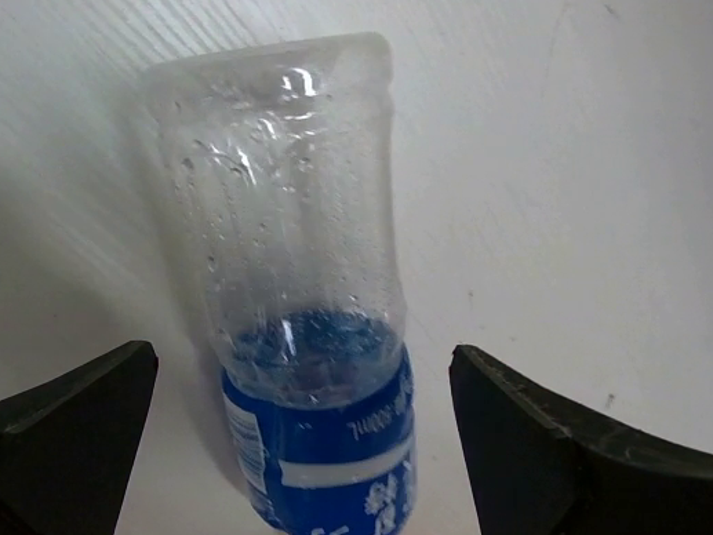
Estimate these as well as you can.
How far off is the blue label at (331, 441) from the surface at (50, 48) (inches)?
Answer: 5.5
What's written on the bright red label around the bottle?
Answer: The label is actually blue, with white printing that includes a volume in mL.
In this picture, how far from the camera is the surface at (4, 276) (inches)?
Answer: 6.3
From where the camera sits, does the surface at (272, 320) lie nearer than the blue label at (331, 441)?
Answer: No
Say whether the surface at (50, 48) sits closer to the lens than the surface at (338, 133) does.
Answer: Yes
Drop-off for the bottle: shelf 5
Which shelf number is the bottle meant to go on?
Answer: The bottle is meant to go on shelf 5.
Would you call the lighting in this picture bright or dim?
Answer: Dim
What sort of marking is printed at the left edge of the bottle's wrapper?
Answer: There is a barcode made of thin parallel lines.
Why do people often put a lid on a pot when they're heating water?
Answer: A lid traps heat and steam, so the water boils sooner.
